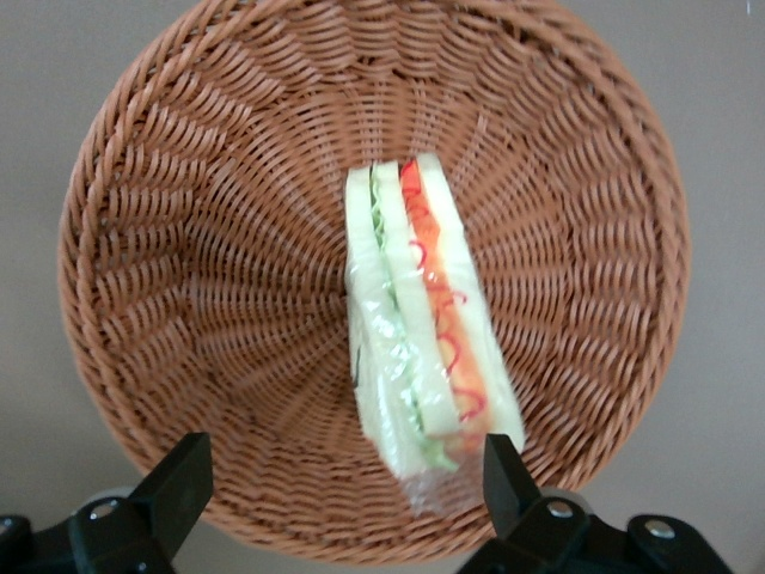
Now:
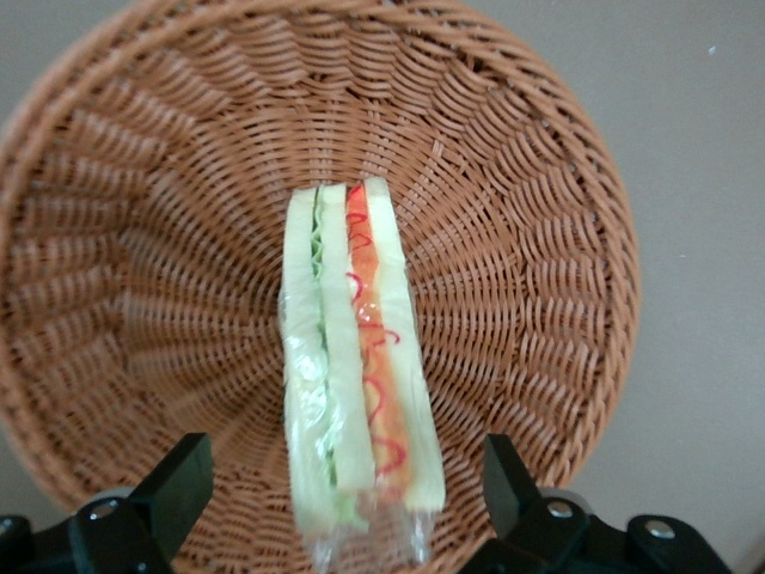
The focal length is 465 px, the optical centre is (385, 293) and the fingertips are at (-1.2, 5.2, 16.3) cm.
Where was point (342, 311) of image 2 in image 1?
[410, 276]
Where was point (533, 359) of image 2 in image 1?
[584, 322]
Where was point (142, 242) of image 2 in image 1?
[207, 228]
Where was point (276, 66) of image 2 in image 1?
[328, 52]
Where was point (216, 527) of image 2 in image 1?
[288, 497]
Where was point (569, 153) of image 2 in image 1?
[615, 115]
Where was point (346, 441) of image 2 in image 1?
[429, 391]
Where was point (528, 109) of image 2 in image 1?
[574, 75]
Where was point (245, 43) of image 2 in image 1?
[301, 31]
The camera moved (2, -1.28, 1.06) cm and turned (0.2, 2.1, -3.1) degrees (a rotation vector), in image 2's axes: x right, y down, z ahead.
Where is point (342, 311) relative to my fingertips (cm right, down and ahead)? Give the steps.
Match in image 1: (410, 276)
Lens distortion: small
With the camera's turn undone = (410, 276) rotated by (-0.2, -2.1, 3.1) degrees = (394, 279)
Disparity in x = 394 - 342 = 52 px
Pixels from centre = 394 - 385 = 9 px
Depth = (focal length × move right - pixels from centre × move ahead) / disparity = (465 × 2 - 9 × 1.06) / 52 = (930 - 9.54) / 52 = 920.46 / 52 = 17.7 cm
Right of the camera = (x - centre x) × depth / focal length = (342 - 385) × 17.7 / 465 = -1.6 cm
Down from the camera = (y - centre y) × depth / focal length = (311 - 293) × 17.7 / 465 = 0.7 cm
From the fingertips = (right, down, depth) - fingertips = (-1.6, 0.7, 17.7) - (-1.2, 5.2, 16.3) = (-0.4, -4.5, 1.4) cm
Is that point where the fingertips would close? no
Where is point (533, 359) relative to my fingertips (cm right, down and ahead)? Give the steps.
Match in image 1: (584, 322)
Lens distortion: small
With the camera's turn undone = (584, 322) rotated by (-0.2, -2.1, 3.1) degrees = (562, 333)
Disparity in x = 562 - 533 = 29 px
Pixels from centre = 562 - 385 = 177 px
Depth = (focal length × move right - pixels from centre × move ahead) / disparity = (465 × 2 - 177 × 1.06) / 29 = (930 - 187.62) / 29 = 742.38 / 29 = 25.6 cm
Right of the camera = (x - centre x) × depth / focal length = (533 - 385) × 25.6 / 465 = 8.1 cm
Down from the camera = (y - centre y) × depth / focal length = (359 - 293) × 25.6 / 465 = 3.6 cm
From the fingertips = (right, down, depth) - fingertips = (8.1, 3.6, 25.6) - (-1.2, 5.2, 16.3) = (9.3, -1.6, 9.3) cm
Is that point where the fingertips would close? no
